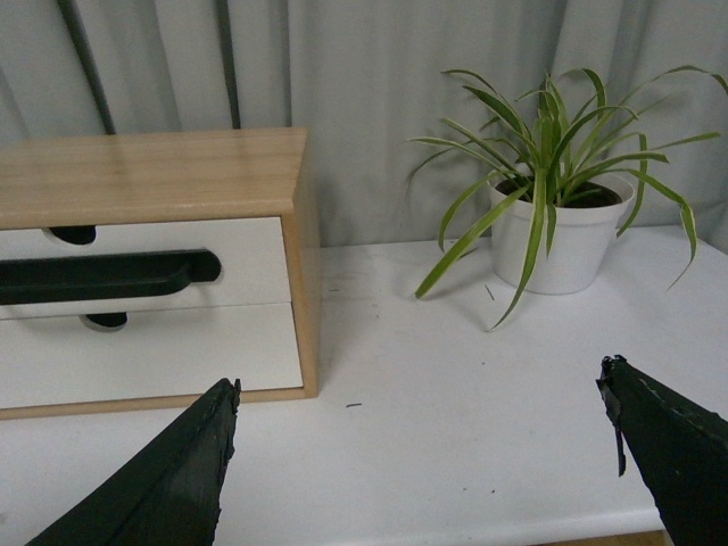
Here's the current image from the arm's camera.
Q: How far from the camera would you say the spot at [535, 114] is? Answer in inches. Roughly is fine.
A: The spot at [535, 114] sits about 25 in away.
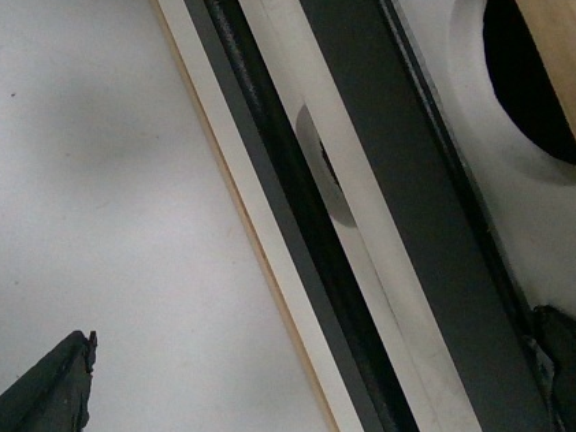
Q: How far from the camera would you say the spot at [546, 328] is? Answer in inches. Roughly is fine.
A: The spot at [546, 328] sits about 4 in away.
